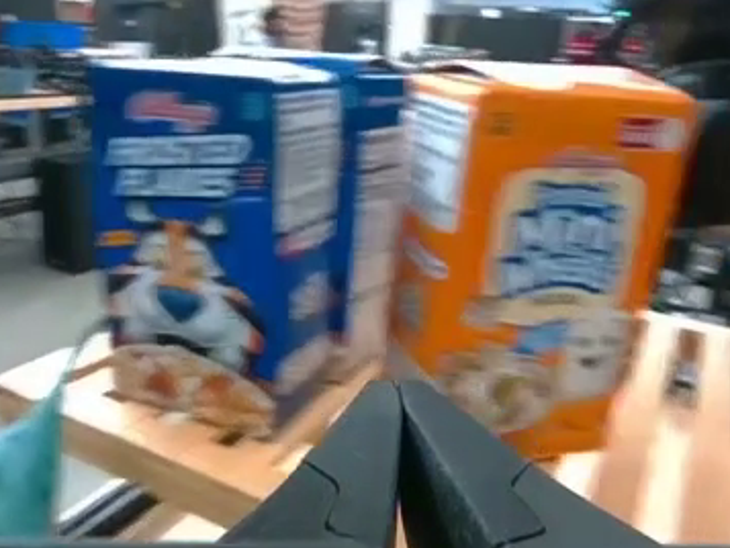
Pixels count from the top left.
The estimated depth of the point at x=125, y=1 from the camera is 3847mm.
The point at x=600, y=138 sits 180mm from the camera.
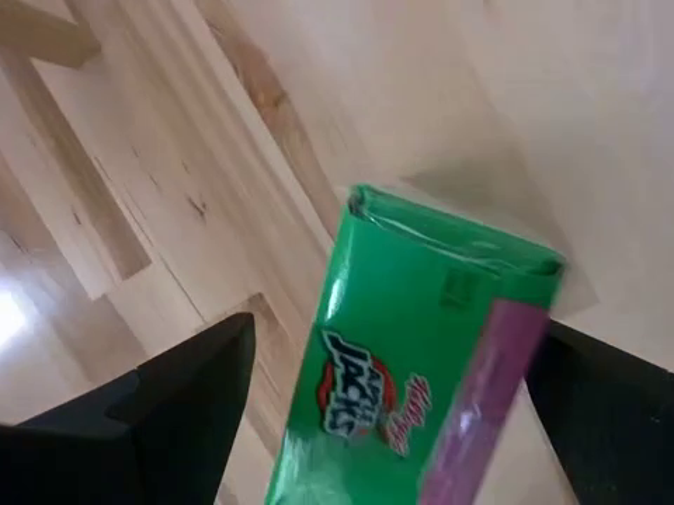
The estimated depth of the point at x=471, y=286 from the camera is 87mm.
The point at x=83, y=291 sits 243mm from the camera.
